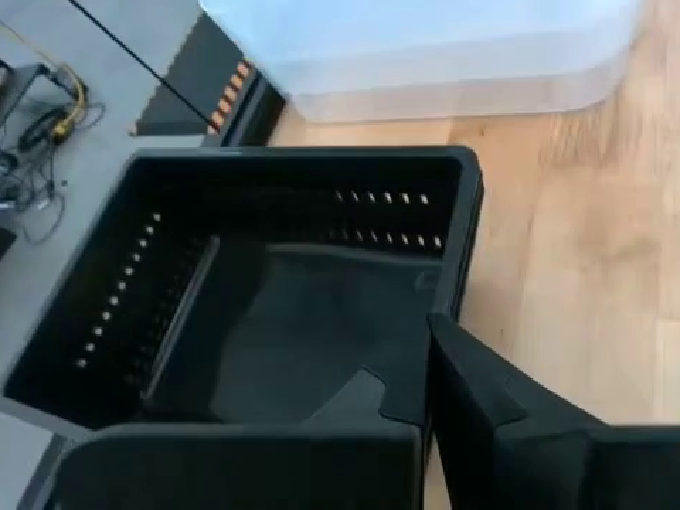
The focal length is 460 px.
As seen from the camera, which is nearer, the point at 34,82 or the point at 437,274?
the point at 437,274

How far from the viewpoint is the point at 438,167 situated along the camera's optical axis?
153 millimetres

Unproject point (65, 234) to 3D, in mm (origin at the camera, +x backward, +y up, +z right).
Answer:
(-1799, 76, -1014)

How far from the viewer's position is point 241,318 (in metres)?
0.22

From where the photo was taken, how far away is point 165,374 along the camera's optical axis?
221mm

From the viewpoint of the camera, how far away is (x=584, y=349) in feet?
0.51

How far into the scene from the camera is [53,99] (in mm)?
2324

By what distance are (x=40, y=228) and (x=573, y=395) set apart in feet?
7.03

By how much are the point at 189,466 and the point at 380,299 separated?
0.523 ft

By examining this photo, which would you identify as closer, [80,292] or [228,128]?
[80,292]

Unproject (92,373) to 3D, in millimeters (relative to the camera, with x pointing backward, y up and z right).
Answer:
(-201, -50, -103)

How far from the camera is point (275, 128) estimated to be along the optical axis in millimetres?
281

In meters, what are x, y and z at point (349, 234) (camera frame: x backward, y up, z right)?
(-0.203, 0.009, 0.005)

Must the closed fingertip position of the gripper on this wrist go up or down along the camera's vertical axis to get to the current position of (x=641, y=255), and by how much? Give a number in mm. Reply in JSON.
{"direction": "up", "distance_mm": 20}

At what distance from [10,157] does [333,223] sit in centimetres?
243.3

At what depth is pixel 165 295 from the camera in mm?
225

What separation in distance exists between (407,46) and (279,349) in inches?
5.59

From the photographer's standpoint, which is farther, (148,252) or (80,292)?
(148,252)

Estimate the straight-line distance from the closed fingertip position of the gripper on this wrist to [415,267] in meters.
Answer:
0.09

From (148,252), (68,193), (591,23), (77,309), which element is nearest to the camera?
(591,23)

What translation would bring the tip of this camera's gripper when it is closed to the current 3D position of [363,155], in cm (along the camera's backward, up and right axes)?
(-5.5, 5.5, -1.2)

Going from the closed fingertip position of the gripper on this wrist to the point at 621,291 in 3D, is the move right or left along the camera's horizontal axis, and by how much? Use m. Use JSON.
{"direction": "right", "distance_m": 0.084}

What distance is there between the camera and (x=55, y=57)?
102.62 inches

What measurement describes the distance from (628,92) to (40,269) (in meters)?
1.99

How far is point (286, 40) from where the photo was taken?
0.687ft

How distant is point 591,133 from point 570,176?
0.02 m

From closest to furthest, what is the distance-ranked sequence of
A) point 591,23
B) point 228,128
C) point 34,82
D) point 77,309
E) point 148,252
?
point 591,23 → point 77,309 → point 148,252 → point 228,128 → point 34,82
